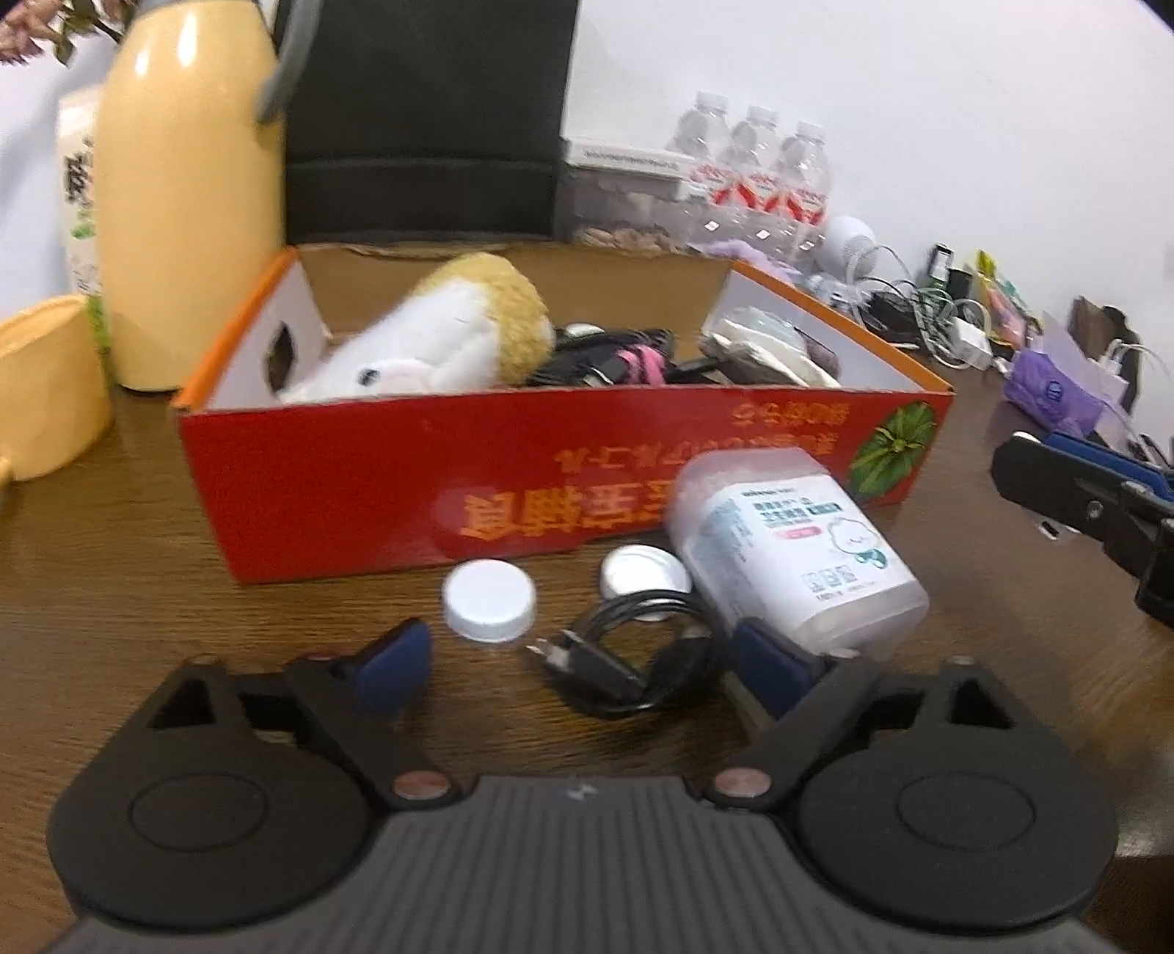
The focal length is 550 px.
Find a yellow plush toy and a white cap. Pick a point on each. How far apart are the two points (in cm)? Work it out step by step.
Yellow plush toy: pixel (470, 329), depth: about 18.9 cm
White cap: pixel (491, 597), depth: about 17.1 cm
Offset across the image: about 9.3 cm
Depth offset = 18.9 - 17.1 = 1.8 cm
Straight-line distance = sqrt(offset across the image^2 + depth offset^2) = sqrt(9.3^2 + 1.8^2) = 9.5 cm
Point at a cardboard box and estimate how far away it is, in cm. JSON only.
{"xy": [340, 488], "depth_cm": 15.5}
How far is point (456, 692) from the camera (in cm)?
15.2
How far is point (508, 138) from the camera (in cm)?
36.7
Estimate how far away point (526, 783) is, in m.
0.06
